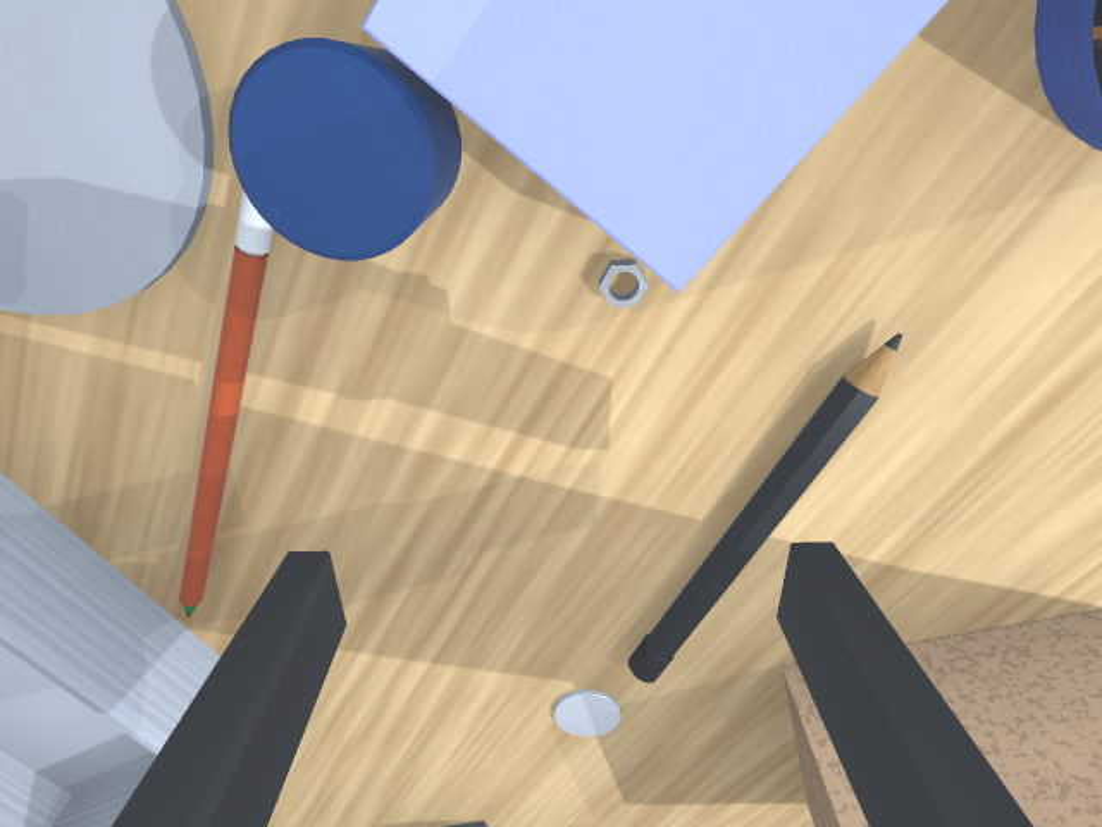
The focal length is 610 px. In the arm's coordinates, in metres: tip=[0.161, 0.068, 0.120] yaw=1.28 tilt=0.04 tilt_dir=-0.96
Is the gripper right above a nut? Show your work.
Nut: pixel (629, 297)
Going straight down, the gripper lands at: (562, 453)
Offset right in the picture: about 0.016 m
Offset up in the picture: about 0.044 m
Picture right, in the arm's axes = (cos(yaw), sin(yaw)) = (cos(1.28), sin(1.28)) = (0.287, 0.958)
Picture up, in the arm's axes = (-sin(yaw), cos(yaw)) = (-0.958, 0.287)
Move = offset right * picture right + offset up * picture up = 0.016 * (0.287, 0.958) + 0.044 * (-0.958, 0.287) = (-0.038, 0.028) m
New position = tip + move = (0.161, 0.068) + (-0.038, 0.028) = (0.123, 0.096) m
Length of the move = sqrt((-0.038)^2 + 0.028^2) = 0.047 m
Lined up (within 0.02 m)? 0.047 >= 0.02, so no
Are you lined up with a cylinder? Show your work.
Cylinder: pixel (341, 147)
Going straight down, the gripper lands at: (562, 453)
Offset right in the picture: about -0.035 m
Offset up in the picture: about 0.079 m
Picture right, in the arm's axes = (cos(yaw), sin(yaw)) = (cos(1.28), sin(1.28)) = (0.287, 0.958)
Picture up, in the arm's axes = (-sin(yaw), cos(yaw)) = (-0.958, 0.287)
Move = offset right * picture right + offset up * picture up = -0.035 * (0.287, 0.958) + 0.079 * (-0.958, 0.287) = (-0.086, -0.011) m
New position = tip + move = (0.161, 0.068) + (-0.086, -0.011) = (0.075, 0.057) m
Length of the move = sqrt((-0.086)^2 + (-0.011)^2) = 0.087 m
Lined up (within 0.02 m)? 0.087 >= 0.02, so no
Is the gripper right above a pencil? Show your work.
Pencil: pixel (767, 509)
Going straight down, the gripper lands at: (562, 453)
Offset right in the picture: about 0.054 m
Offset up in the picture: about -0.011 m
Picture right, in the arm's axes = (cos(yaw), sin(yaw)) = (cos(1.28), sin(1.28)) = (0.287, 0.958)
Picture up, in the arm's axes = (-sin(yaw), cos(yaw)) = (-0.958, 0.287)
Move = offset right * picture right + offset up * picture up = 0.054 * (0.287, 0.958) + (-0.011) * (-0.958, 0.287) = (0.026, 0.049) m
New position = tip + move = (0.161, 0.068) + (0.026, 0.049) = (0.187, 0.117) m
Length of the move = sqrt(0.026^2 + 0.049^2) = 0.055 m
Lined up (within 0.02 m)? 0.055 >= 0.02, so no
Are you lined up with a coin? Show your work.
Coin: pixel (588, 712)
Going straight down, the gripper lands at: (562, 453)
Offset right in the picture: about 0.009 m
Offset up in the picture: about -0.106 m
Picture right, in the arm's axes = (cos(yaw), sin(yaw)) = (cos(1.28), sin(1.28)) = (0.287, 0.958)
Picture up, in the arm's axes = (-sin(yaw), cos(yaw)) = (-0.958, 0.287)
Move = offset right * picture right + offset up * picture up = 0.009 * (0.287, 0.958) + (-0.106) * (-0.958, 0.287) = (0.104, -0.022) m
New position = tip + move = (0.161, 0.068) + (0.104, -0.022) = (0.265, 0.046) m
Length of the move = sqrt(0.104^2 + (-0.022)^2) = 0.106 m
Lined up (within 0.02 m)? 0.106 >= 0.02, so no
